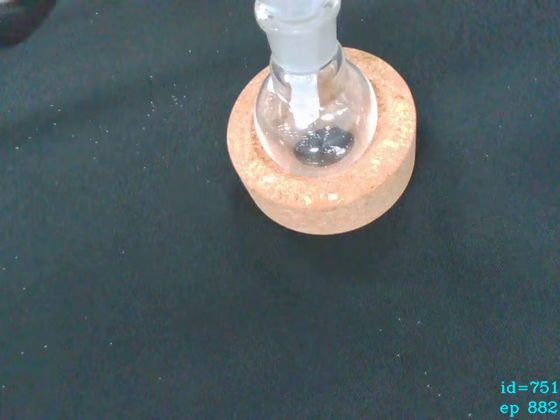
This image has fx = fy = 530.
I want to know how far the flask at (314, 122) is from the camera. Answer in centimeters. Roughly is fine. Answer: 20
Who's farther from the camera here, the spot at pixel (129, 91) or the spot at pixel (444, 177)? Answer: spot at pixel (129, 91)
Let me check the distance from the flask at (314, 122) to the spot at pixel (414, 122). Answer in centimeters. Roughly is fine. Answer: 4
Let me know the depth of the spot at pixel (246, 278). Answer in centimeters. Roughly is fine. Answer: 23
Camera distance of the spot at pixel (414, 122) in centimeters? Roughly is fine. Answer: 21
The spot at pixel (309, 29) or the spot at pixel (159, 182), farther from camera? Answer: spot at pixel (159, 182)
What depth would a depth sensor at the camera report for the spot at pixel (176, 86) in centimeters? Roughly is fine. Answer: 28
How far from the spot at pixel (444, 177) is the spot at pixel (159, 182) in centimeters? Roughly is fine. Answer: 13
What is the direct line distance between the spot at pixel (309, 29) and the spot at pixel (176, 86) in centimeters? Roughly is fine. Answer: 14
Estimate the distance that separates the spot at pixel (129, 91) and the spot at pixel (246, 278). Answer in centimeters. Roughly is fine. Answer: 13
